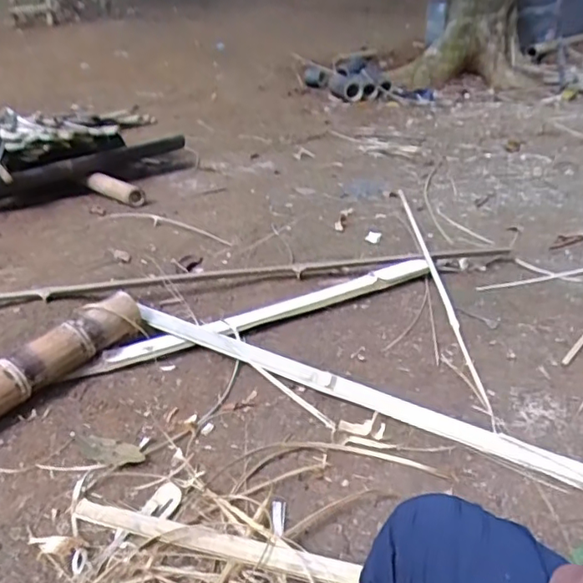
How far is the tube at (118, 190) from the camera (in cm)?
177.6
